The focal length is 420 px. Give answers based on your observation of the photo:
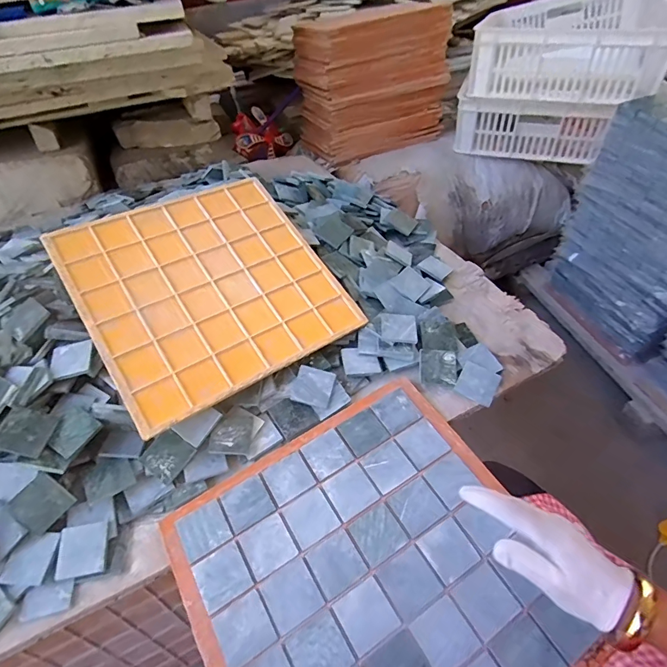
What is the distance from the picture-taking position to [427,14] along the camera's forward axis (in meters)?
0.99

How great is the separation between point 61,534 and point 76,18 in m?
0.81

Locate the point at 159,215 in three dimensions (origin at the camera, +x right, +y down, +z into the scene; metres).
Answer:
(-0.255, -0.172, 0.609)

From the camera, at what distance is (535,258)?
1.37 meters

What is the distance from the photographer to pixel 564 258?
46.99 inches

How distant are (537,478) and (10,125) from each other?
1.47 m

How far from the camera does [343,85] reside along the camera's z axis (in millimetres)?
1009

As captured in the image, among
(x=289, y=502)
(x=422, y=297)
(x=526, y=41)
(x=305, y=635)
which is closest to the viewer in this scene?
(x=305, y=635)

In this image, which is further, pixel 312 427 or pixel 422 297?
pixel 422 297

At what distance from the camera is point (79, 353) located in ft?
1.73

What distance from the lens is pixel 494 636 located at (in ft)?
1.26

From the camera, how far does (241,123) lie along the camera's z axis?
1.27 meters

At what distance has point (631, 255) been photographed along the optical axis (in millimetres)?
968

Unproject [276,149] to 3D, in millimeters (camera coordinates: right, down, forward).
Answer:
(-181, -583, 1315)

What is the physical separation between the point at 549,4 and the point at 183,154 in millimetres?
1431

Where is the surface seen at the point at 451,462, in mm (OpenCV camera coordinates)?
(136, 149, 481)

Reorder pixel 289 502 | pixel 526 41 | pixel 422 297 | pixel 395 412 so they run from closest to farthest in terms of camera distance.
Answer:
1. pixel 289 502
2. pixel 395 412
3. pixel 422 297
4. pixel 526 41

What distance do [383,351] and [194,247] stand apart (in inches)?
12.17

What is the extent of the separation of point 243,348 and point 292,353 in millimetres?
64

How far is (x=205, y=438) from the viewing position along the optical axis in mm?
498

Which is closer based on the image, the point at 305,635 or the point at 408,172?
the point at 305,635

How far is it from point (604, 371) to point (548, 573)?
0.93 m

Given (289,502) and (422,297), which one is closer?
(289,502)
